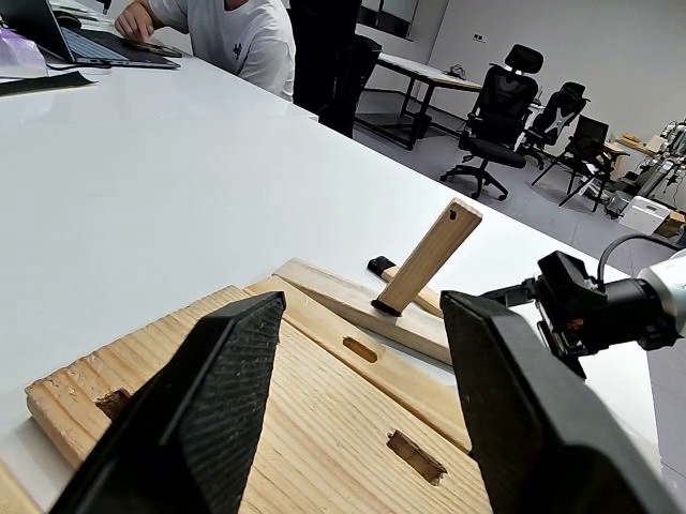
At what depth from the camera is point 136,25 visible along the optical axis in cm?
87.3

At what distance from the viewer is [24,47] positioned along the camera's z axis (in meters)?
0.517

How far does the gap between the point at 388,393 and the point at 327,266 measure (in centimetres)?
17.8

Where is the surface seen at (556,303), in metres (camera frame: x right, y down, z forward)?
(0.156, 0.020, 0.250)

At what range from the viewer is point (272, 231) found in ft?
1.291

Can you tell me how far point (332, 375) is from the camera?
230 millimetres

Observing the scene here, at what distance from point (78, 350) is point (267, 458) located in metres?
0.150

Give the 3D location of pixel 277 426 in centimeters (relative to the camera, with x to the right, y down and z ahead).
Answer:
(-4.5, 8.7, 19.1)

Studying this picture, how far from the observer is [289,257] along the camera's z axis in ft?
1.198

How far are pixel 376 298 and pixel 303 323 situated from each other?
0.076 m

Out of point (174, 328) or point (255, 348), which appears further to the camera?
point (174, 328)

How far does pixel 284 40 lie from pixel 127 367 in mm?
1111

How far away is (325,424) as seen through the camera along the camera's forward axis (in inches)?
7.85

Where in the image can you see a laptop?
(42,26)

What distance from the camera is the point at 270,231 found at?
0.392 meters

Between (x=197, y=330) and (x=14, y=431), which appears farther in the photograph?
(x=14, y=431)

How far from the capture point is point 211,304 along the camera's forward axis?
247 millimetres
